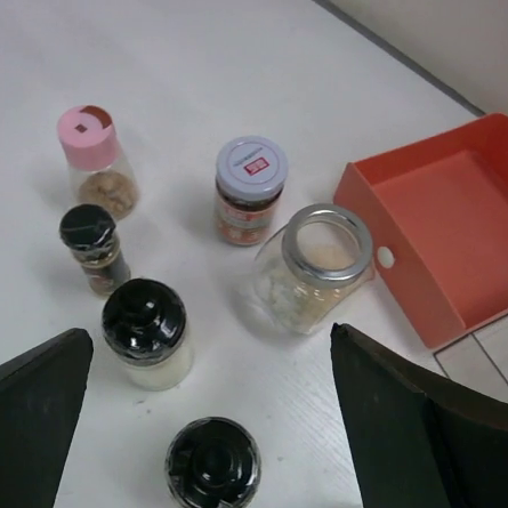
the pink-capped bottle at (101, 171) sideways distance from gripper: left 10 centimeters
range to the black cap at (212, 462) from gripper tips: 14 centimeters
side offset from the fingertips to the silver lid at (323, 279): right 8 centimeters
the pink-capped bottle at (101, 171) forward offset from the fingertips along the gripper's axis: 24 centimeters
